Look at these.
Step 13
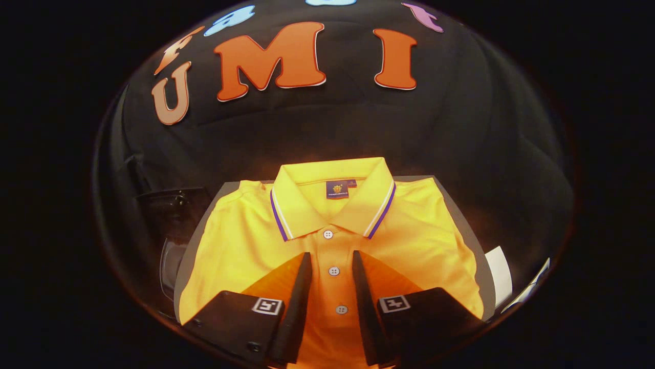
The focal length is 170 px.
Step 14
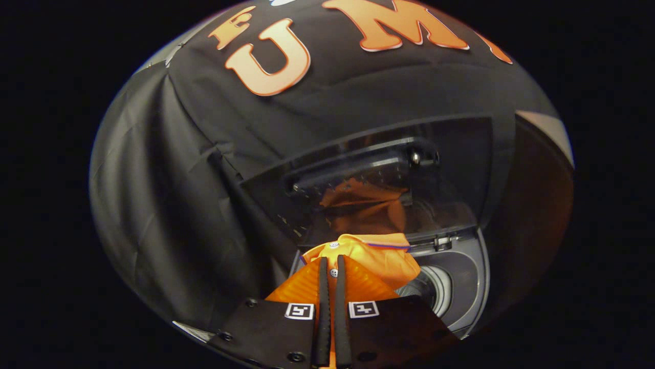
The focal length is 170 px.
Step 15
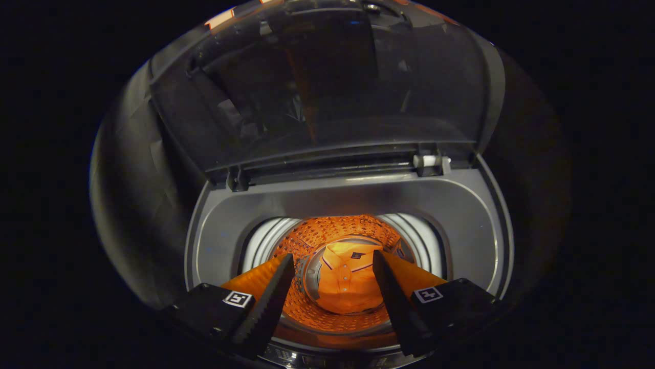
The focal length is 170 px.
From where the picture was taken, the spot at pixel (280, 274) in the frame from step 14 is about 0.772 metres away.
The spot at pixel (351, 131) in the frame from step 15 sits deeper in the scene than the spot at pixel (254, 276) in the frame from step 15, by 0.066 metres.
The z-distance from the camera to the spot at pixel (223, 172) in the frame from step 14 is 0.612 metres.
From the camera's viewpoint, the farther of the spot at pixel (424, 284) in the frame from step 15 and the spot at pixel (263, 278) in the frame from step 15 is the spot at pixel (263, 278) in the frame from step 15.
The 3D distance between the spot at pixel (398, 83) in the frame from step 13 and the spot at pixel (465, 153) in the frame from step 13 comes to 0.554 metres.
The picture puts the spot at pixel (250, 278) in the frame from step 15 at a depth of 0.093 metres.
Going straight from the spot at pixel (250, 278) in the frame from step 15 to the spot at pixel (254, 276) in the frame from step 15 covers 0.004 metres.
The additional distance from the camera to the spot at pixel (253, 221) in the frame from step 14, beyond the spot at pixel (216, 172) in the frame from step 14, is 0.148 metres.
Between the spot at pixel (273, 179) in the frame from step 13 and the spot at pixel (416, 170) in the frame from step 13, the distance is 0.647 metres.
